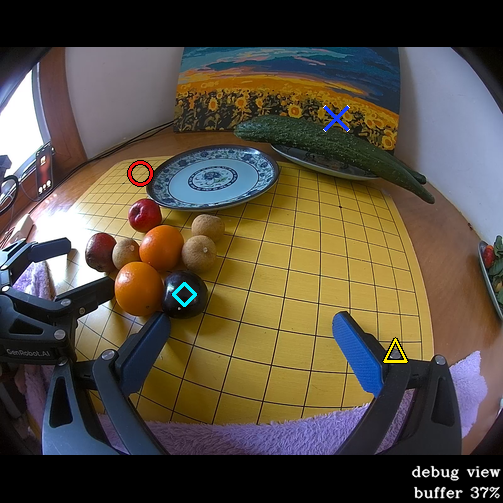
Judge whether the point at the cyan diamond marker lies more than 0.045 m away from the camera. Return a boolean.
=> True
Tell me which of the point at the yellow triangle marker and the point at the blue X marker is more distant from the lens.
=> point at the blue X marker
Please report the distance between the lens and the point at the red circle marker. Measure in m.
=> 0.230
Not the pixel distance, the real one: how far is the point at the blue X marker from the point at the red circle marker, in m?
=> 0.361
